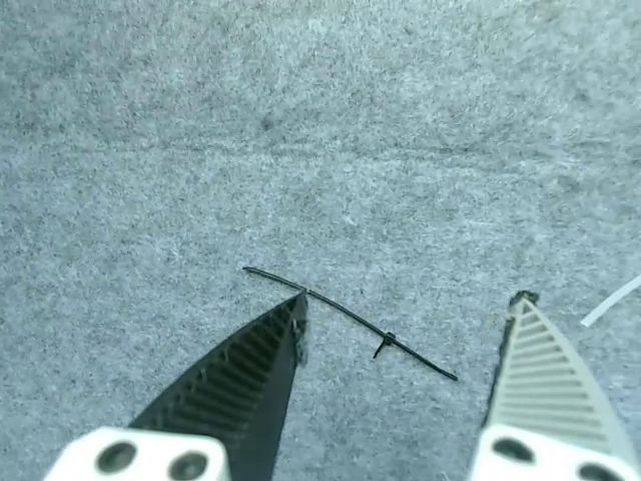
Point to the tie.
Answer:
[389,339]

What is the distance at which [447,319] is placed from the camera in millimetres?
199

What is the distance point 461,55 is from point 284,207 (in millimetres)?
96

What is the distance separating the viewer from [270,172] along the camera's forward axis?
0.206 meters

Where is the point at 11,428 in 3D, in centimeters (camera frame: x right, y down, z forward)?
(-18.9, 11.6, 27.6)

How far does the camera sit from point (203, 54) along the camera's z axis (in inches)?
8.01

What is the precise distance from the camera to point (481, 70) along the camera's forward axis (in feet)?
0.583

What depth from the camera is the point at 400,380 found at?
21.0 cm

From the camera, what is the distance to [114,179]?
0.742 ft

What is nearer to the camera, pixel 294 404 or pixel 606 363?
pixel 606 363

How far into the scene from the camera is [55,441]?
10.60 inches

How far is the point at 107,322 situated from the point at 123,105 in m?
0.113

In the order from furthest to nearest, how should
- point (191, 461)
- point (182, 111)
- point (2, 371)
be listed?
point (2, 371) > point (182, 111) > point (191, 461)

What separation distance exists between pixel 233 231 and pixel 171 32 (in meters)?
0.094

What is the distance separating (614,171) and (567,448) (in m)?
0.138

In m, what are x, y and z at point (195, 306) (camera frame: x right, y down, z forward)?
(-0.063, 0.034, 0.229)

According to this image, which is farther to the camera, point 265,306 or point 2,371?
point 2,371

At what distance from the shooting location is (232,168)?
210 millimetres
